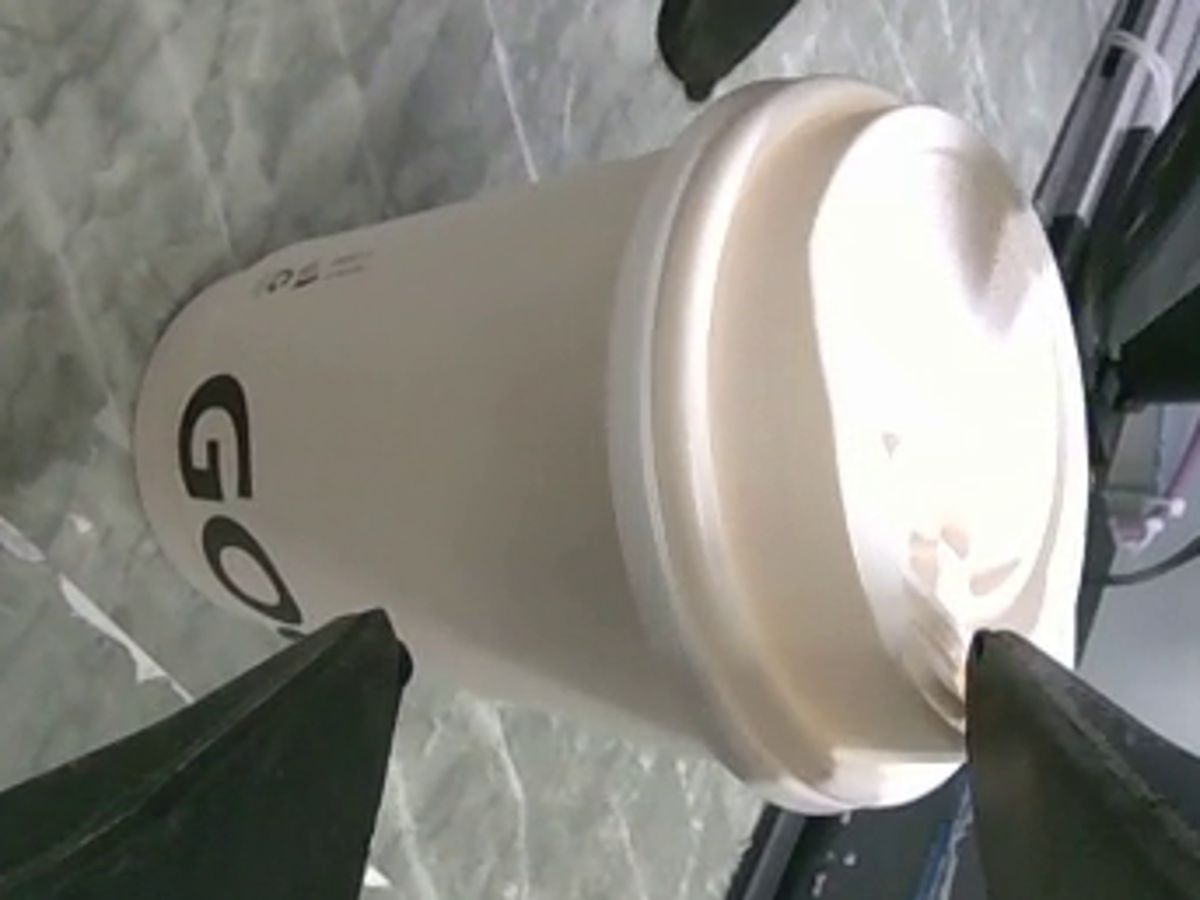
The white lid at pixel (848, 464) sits 14 cm from the camera.
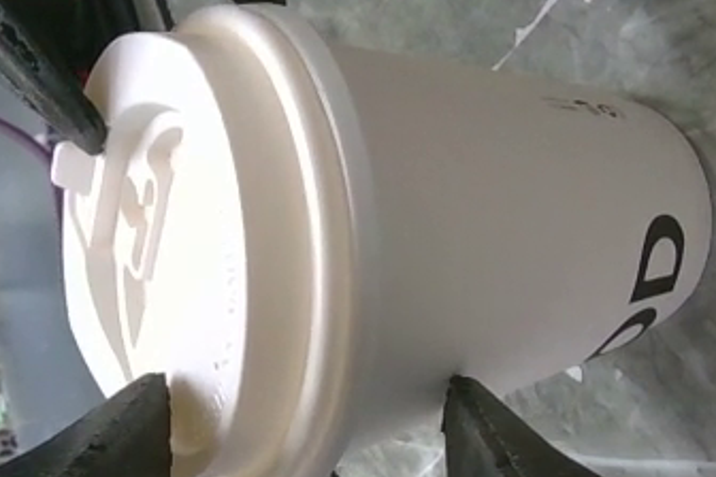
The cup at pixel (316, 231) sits 12 cm from the camera.
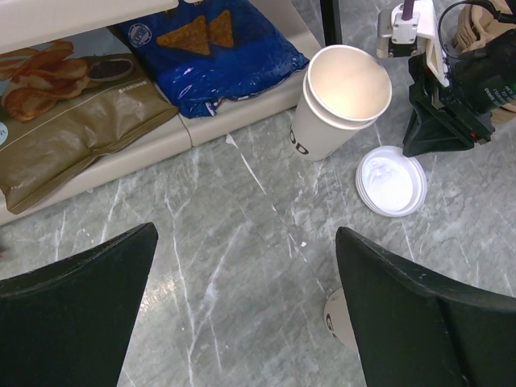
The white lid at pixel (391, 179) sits 41 cm from the camera.
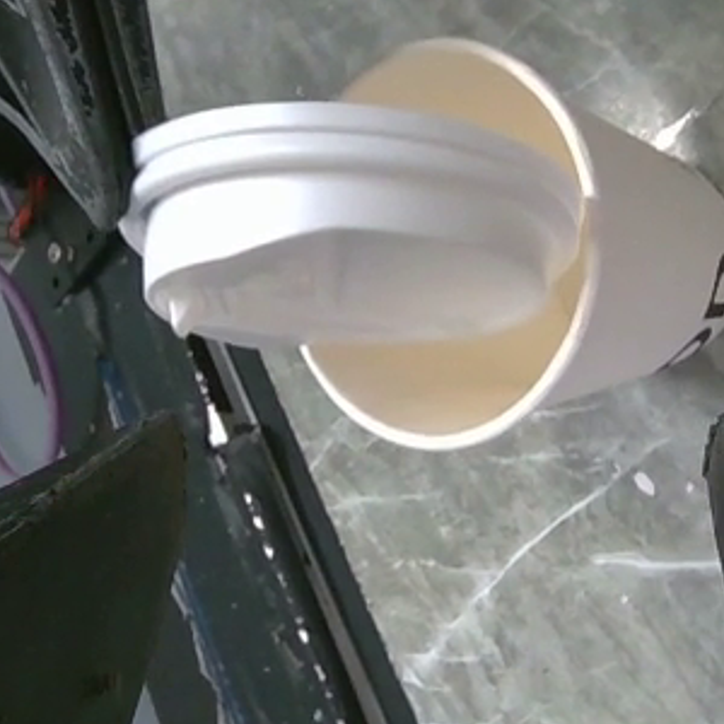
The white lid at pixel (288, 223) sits 15 cm from the camera.
